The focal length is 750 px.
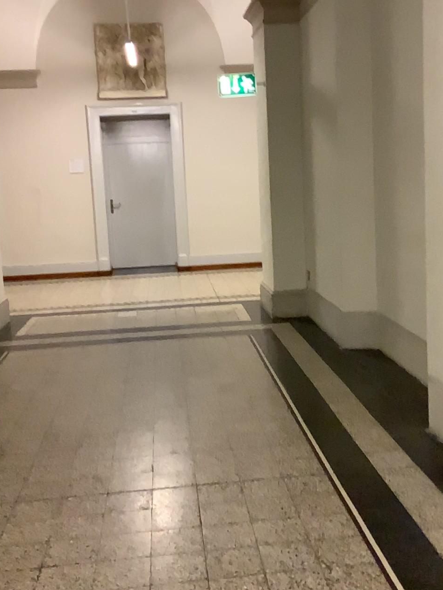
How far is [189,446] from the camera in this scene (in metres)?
3.86

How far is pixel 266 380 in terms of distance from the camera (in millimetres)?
4930

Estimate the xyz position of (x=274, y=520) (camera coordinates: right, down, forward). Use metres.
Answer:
(0.21, 0.90, 3.04)

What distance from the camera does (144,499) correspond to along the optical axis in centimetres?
329

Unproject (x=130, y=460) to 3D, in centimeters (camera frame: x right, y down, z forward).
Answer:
(-44, 81, 371)

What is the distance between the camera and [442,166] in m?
3.61

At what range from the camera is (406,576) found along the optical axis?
2.57 metres

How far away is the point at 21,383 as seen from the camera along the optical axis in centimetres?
507

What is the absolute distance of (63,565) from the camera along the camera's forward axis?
2.77 meters

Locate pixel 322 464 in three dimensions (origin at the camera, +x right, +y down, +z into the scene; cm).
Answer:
(48, 80, 356)

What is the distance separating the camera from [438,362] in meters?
3.87

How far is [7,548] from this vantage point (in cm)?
292

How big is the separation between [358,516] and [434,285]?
4.32 ft
